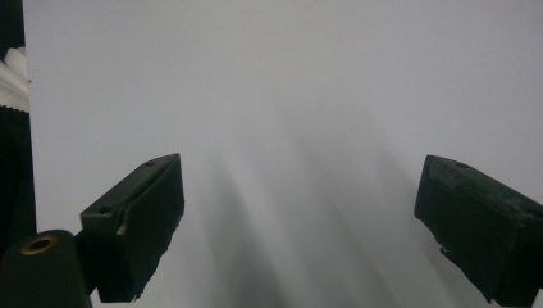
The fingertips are 33 mm off the work surface.
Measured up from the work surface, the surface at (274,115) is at 0 mm.
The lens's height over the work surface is 135 mm.
